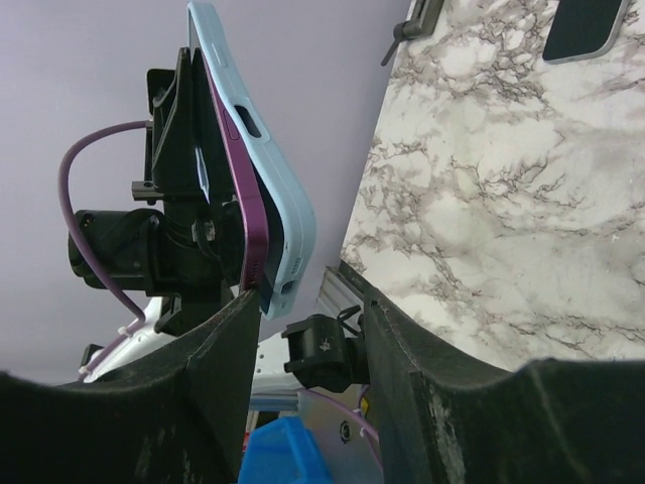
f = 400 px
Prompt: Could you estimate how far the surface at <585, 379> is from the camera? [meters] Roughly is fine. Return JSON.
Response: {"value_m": 0.03}

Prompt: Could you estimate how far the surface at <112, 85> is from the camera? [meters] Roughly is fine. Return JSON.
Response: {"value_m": 0.61}

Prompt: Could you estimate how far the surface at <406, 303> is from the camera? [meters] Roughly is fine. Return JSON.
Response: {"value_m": 0.55}

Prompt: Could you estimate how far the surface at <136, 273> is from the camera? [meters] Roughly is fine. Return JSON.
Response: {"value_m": 0.32}

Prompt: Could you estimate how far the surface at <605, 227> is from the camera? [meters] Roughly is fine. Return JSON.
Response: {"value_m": 0.32}

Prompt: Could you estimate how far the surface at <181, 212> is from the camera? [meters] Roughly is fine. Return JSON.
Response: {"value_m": 0.29}

